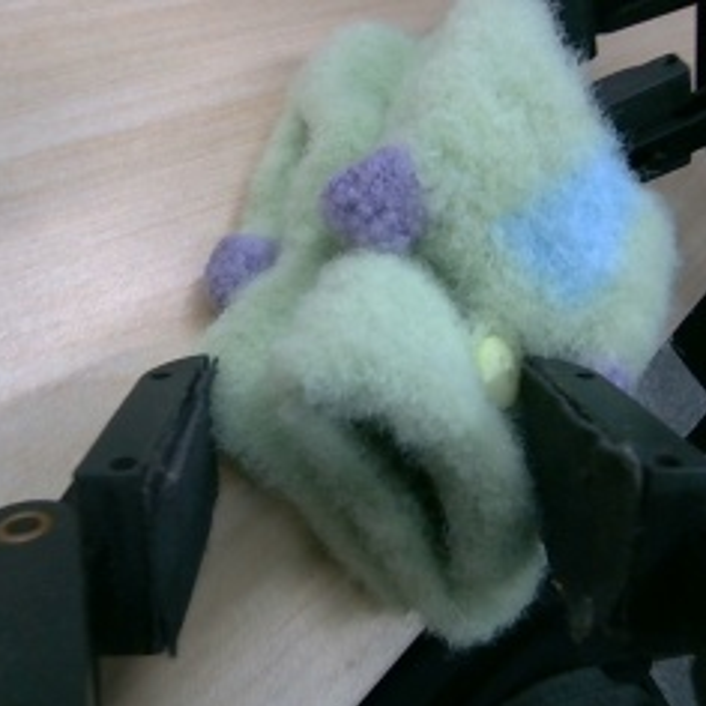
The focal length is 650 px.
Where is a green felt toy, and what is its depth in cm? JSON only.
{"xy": [450, 246], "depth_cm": 10.1}
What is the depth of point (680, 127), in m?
0.12
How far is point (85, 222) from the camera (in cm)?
11.4
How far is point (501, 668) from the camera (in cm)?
22.2
